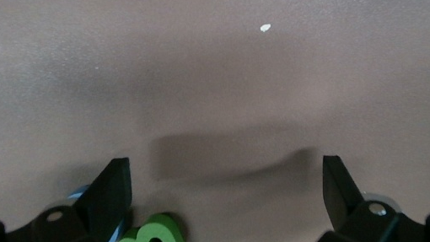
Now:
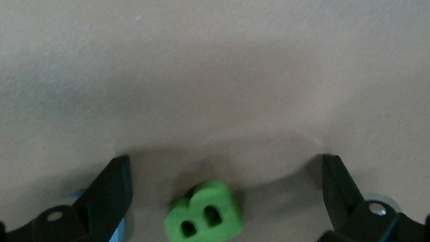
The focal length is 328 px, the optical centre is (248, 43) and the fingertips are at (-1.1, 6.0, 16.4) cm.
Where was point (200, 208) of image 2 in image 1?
[146, 239]
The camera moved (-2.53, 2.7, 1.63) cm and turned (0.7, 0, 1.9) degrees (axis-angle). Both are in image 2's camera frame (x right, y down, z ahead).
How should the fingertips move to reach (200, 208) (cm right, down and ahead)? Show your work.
Same point in image 1: (146, 239)
Lens distortion: small
With the camera's turn undone = (146, 239) rotated by (-0.7, 0, -1.9) degrees = (152, 248)
Shift in x = 152 - 200 = -48 px
Pixels from centre = 152 - 248 = -96 px
Depth = (focal length * move right - pixels from centre * move ahead) / shift = (328 * (-2.53) - (-96) * 1.63) / (-48) = (-829.84 - (-156.48)) / (-48) = -673.36 / (-48) = 14.0 cm
Right of the camera = (x - centre x) * depth / focal length = (200 - 248) * 14.0 / 328 = -2.0 cm
Down from the camera = (y - centre y) * depth / focal length = (208 - 43) * 14.0 / 328 = 7.0 cm
From the fingertips = (right, down, depth) - fingertips = (-2.0, 7.0, 14.0) - (-1.1, 6.0, 16.4) = (-0.9, 1.0, -2.4) cm
Would closing now pinch that exact spot? yes
